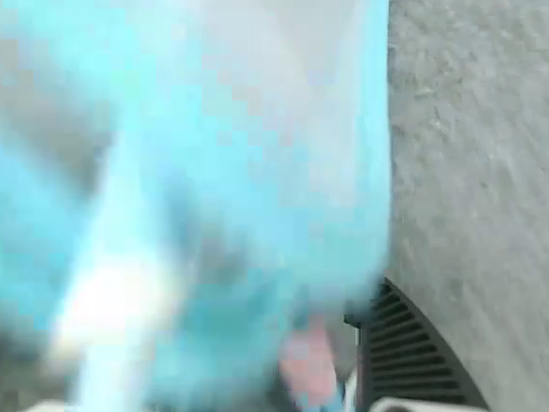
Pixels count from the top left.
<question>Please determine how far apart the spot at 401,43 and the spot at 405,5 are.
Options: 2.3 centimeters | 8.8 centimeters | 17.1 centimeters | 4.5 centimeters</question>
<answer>2.3 centimeters</answer>
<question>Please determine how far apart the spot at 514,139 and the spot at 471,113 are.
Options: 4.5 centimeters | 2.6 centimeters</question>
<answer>2.6 centimeters</answer>
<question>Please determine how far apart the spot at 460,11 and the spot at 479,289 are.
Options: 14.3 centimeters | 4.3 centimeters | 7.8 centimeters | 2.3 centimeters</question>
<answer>14.3 centimeters</answer>
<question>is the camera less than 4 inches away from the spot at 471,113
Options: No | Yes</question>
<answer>No</answer>
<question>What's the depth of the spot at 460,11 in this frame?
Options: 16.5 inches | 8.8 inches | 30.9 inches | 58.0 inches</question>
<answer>8.8 inches</answer>
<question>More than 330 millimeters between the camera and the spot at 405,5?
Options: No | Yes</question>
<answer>No</answer>
